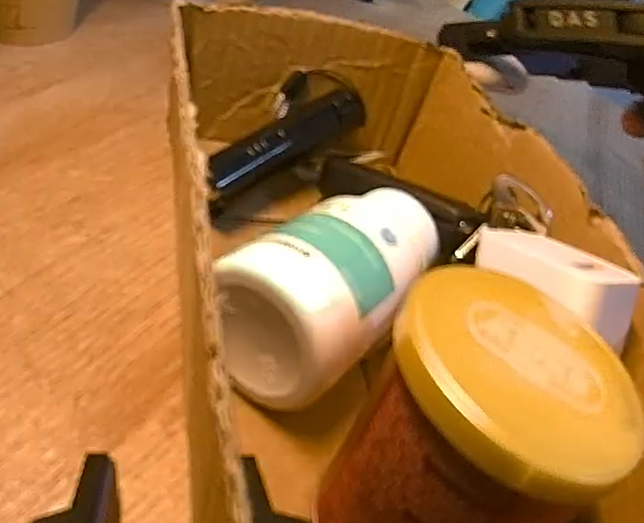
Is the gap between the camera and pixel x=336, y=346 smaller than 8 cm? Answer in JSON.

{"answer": false}

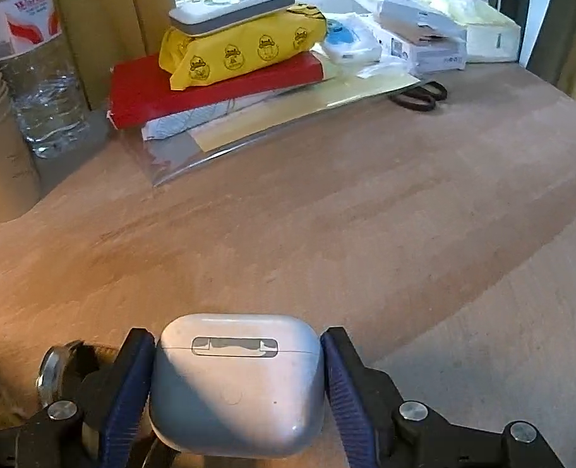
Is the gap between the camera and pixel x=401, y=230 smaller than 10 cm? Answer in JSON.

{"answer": false}

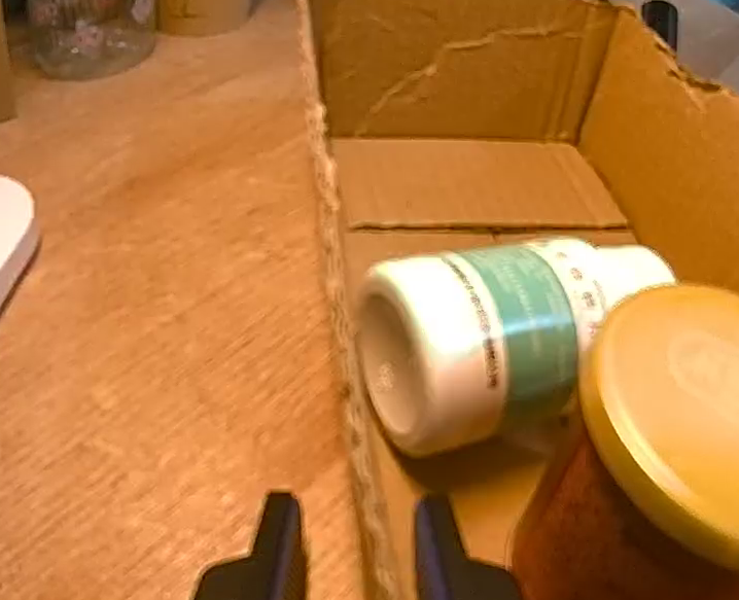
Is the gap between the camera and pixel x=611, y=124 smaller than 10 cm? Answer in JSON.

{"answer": false}

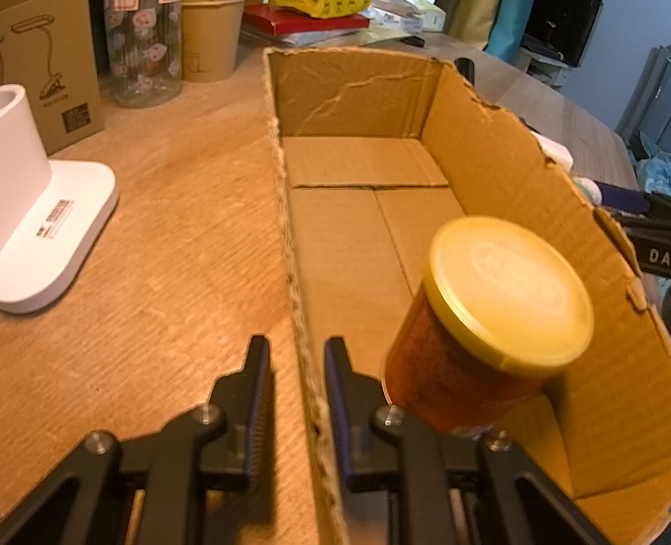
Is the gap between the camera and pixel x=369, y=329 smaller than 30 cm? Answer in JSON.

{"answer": true}

